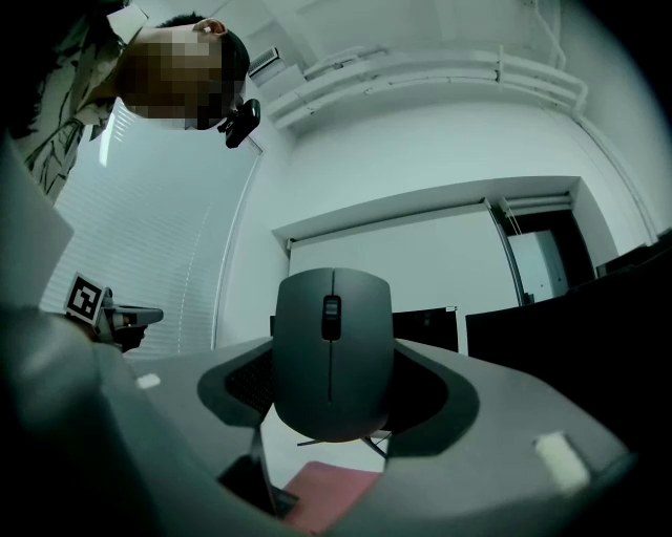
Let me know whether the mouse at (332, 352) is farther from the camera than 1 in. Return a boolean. True
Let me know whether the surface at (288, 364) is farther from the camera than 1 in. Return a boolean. True
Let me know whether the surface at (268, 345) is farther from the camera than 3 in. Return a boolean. True
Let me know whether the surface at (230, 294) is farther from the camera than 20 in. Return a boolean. True
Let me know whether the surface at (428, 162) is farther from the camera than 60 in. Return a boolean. False
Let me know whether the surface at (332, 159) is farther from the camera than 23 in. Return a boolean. True
